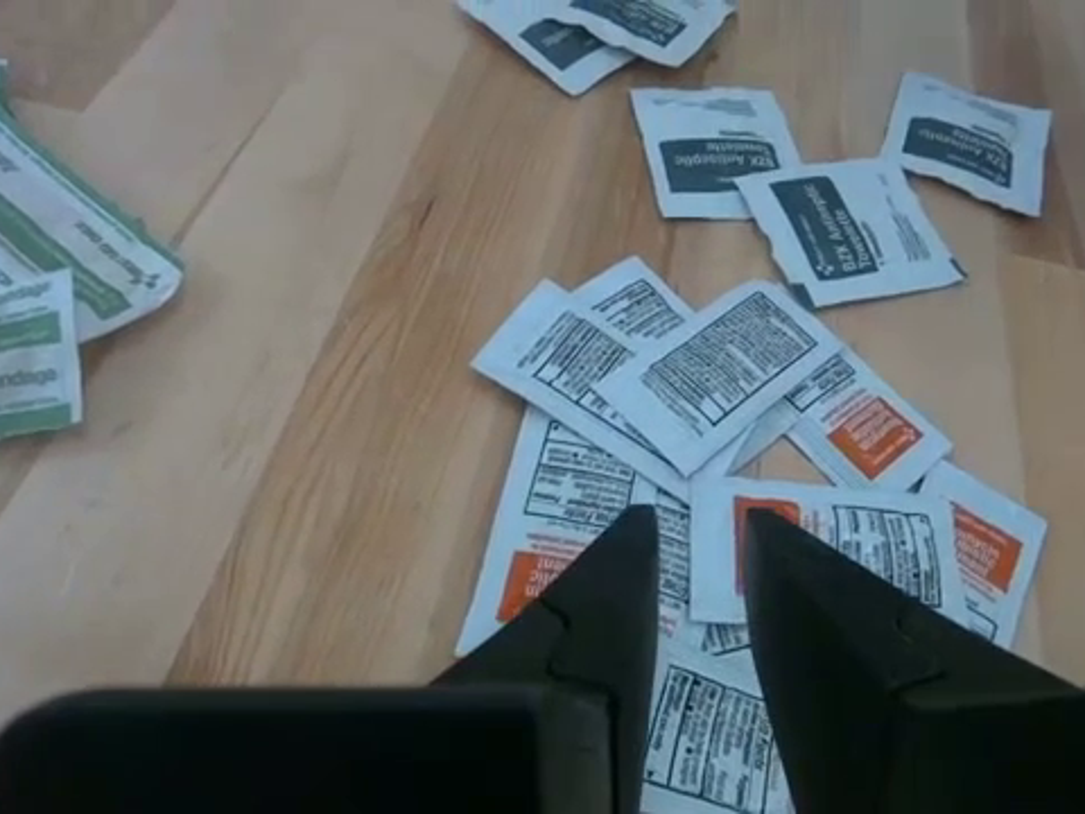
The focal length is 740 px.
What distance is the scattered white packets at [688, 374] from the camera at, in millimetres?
178 millimetres
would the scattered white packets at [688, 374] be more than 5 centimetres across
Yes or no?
no
